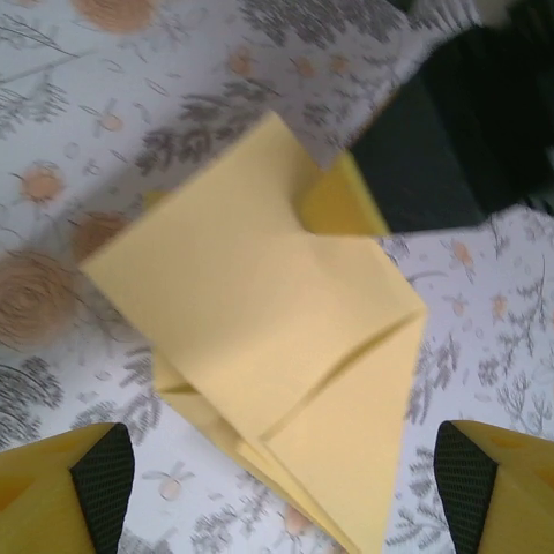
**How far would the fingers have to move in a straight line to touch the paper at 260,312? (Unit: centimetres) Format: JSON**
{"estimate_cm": 9.0}

